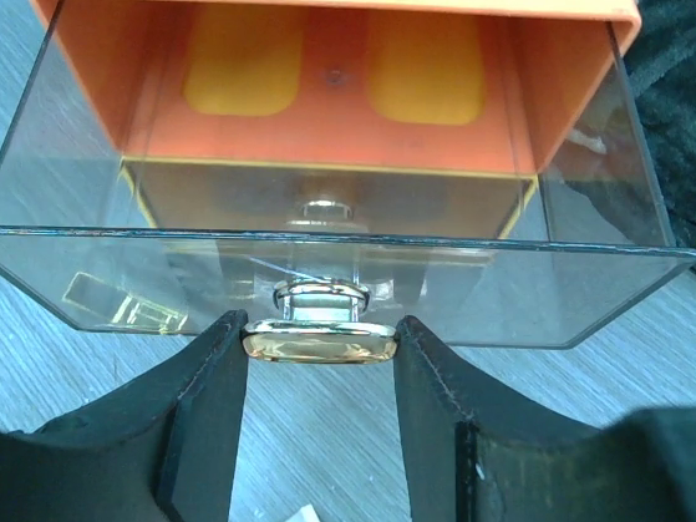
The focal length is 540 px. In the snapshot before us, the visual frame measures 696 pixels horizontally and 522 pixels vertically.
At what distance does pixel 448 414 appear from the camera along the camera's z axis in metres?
0.081

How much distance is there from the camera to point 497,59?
0.741 feet

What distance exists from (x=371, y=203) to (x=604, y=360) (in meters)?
0.199

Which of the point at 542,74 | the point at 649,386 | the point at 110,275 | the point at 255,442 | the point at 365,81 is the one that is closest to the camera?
the point at 255,442

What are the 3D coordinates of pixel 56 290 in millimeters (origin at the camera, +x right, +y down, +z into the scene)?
(-74, 8, 134)

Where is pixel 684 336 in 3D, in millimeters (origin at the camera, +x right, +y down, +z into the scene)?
(206, 47, 335)

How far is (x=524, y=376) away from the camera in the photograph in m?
0.320

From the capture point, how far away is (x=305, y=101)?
0.698 ft

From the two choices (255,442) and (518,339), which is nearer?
(255,442)

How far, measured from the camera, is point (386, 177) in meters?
0.204

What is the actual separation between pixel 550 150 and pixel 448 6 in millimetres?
71

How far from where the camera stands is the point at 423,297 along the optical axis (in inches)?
5.34

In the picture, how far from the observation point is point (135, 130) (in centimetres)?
20.4

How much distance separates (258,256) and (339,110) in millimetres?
111

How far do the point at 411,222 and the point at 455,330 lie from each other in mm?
76

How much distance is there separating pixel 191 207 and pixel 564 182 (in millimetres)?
140

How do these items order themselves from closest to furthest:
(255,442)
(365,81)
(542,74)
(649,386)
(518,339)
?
(255,442)
(518,339)
(542,74)
(365,81)
(649,386)

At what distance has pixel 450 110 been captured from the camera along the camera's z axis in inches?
8.41

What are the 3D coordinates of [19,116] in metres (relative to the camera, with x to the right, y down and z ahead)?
(-0.085, -0.037, 0.135)

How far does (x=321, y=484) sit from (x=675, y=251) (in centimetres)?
22.8

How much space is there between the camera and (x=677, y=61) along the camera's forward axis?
0.281 meters

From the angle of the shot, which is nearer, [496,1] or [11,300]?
[496,1]

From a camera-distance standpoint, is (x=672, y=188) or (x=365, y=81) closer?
(x=365, y=81)
